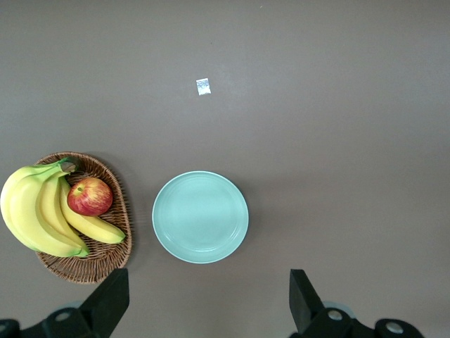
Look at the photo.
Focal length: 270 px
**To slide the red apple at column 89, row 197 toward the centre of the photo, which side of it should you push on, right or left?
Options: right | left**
left

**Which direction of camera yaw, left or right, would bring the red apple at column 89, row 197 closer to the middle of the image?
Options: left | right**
left

